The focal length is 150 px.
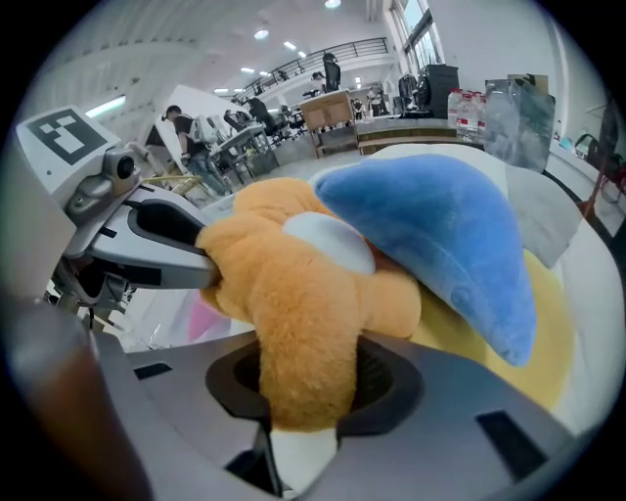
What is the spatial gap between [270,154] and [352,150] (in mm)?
1364

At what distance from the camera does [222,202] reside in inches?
24.50

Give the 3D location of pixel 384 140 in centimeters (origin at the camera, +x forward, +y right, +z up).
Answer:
(138.1, 77.4, 127.5)

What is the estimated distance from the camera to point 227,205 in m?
0.64

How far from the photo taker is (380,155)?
0.40 metres

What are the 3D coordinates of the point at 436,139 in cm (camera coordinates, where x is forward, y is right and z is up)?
(110.9, 129.9, 121.7)

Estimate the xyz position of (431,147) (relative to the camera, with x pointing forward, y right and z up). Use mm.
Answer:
(353, 376, 342)

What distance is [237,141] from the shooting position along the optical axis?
1.80 m

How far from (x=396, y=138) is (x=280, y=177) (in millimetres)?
1497

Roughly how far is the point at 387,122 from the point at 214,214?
238.8 centimetres

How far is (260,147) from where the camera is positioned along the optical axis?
6.577 ft

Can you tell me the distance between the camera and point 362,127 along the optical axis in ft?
5.38

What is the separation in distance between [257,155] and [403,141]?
2181 mm

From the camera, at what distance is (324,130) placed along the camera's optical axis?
1802 mm

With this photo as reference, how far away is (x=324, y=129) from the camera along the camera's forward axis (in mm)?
1795

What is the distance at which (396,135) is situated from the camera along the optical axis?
4.531 ft
